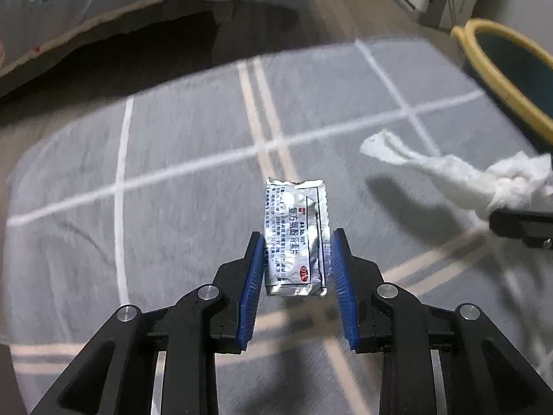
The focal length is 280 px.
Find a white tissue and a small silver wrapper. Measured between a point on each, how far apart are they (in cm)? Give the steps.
White tissue: pixel (520, 182), depth ≈ 11.7 cm
Small silver wrapper: pixel (295, 208), depth ≈ 12.7 cm
Offset across the image ≈ 12.4 cm
Depth offset = 12.7 - 11.7 = 1.0 cm
Distance = √(offset across the image² + depth offset²) = √(12.4² + 1.0²) = 12.4 cm
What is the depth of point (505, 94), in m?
0.215
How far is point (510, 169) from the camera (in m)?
0.123
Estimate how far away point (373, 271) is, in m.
0.091
